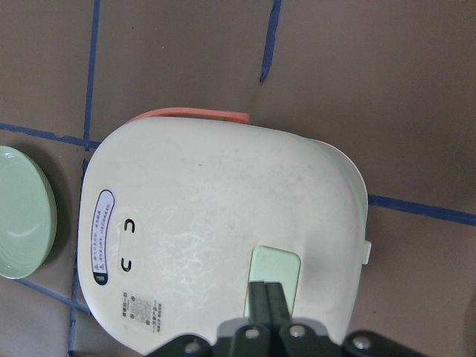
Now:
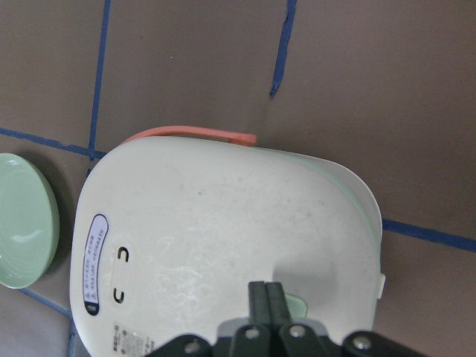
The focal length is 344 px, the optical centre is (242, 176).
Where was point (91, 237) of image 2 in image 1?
[98, 212]
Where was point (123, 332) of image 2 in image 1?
[132, 297]
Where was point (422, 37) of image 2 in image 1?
[400, 22]
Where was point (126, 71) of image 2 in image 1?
[118, 61]
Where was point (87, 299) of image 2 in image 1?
[96, 270]
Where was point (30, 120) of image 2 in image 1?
[23, 113]
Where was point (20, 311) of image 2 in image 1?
[19, 302]
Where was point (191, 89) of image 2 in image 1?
[183, 77]
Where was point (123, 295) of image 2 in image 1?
[130, 264]
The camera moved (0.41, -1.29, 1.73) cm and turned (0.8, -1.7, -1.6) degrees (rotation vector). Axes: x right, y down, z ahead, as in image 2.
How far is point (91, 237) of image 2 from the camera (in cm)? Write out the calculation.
Match in image 1: (98, 212)
Lens distortion: small
Without the rotation = (98, 212) rotated by (-0.8, 1.7, 1.6) degrees = (109, 213)
Parallax in y = 213 − 237 = -24 px
Pixels from centre = 213 − 176 = 37 px
Depth = (focal length × move down − pixels from centre × move ahead) ÷ parallax = (344 × (-1.29) − 37 × 1.73) ÷ (-24) = (-443.76 − 64.01) ÷ (-24) = -507.77 ÷ (-24) = 21.2 cm
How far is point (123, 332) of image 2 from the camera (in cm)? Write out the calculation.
Match in image 1: (132, 297)
Lens distortion: small
Without the rotation = (132, 297) rotated by (-0.8, 1.7, 1.6) degrees = (139, 298)
Parallax in y = 298 − 332 = -34 px
Pixels from centre = 298 − 176 = 122 px
Depth = (focal length × move down − pixels from centre × move ahead) ÷ parallax = (344 × (-1.29) − 122 × 1.73) ÷ (-34) = (-443.76 − 211.06) ÷ (-34) = -654.82 ÷ (-34) = 19.3 cm
